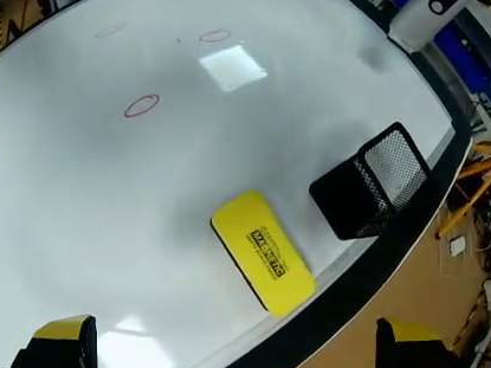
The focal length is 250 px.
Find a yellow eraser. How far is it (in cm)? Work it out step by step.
Pixel: (245, 225)
Endpoints: (231, 201), (297, 305)
Span in the image = sqrt((297 - 231)**2 + (305 - 201)**2) = 123 px
Actual span ~ 10.9 cm
Depth = focal length * actual span / span in the image = 250 * 10.9 / 123 = 22.2 cm
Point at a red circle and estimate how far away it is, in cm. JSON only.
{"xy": [153, 98], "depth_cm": 24.5}
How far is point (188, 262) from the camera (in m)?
0.222
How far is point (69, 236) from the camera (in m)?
0.205
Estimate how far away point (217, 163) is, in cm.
24.4
